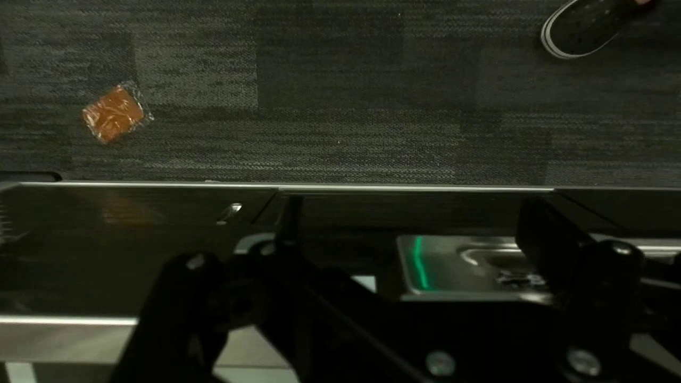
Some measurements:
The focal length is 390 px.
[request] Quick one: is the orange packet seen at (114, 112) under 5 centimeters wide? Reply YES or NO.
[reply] NO
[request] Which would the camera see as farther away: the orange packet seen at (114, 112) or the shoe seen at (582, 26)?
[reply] The orange packet
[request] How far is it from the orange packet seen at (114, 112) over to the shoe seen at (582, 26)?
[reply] 1.110 meters
